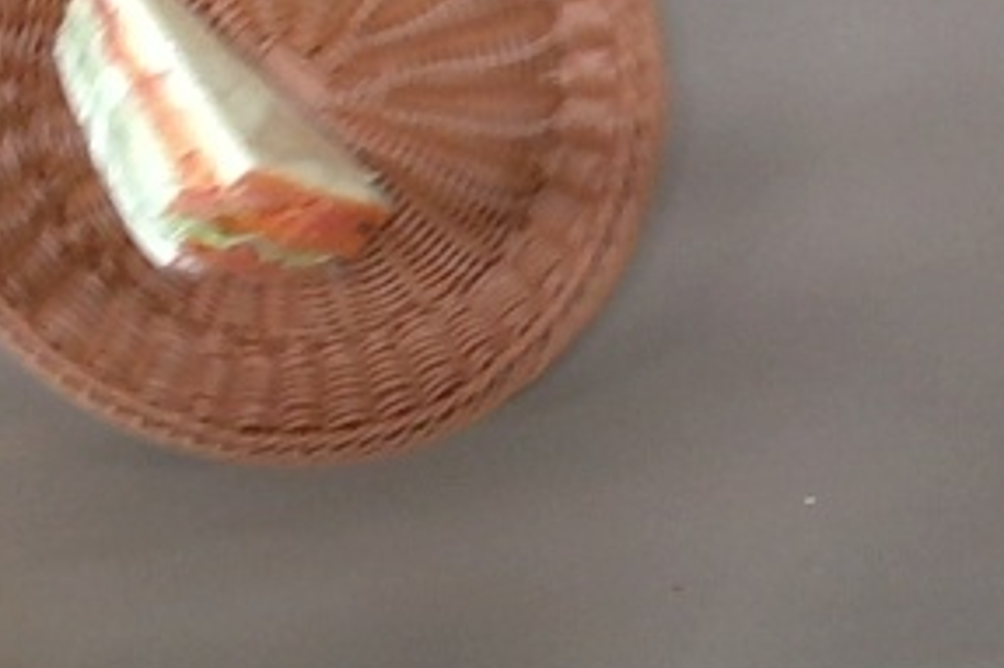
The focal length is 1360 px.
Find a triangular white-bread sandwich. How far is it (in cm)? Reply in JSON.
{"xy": [215, 169], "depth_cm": 44.2}
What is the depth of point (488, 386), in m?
0.538
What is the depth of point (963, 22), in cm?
53.6
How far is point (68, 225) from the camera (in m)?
0.568
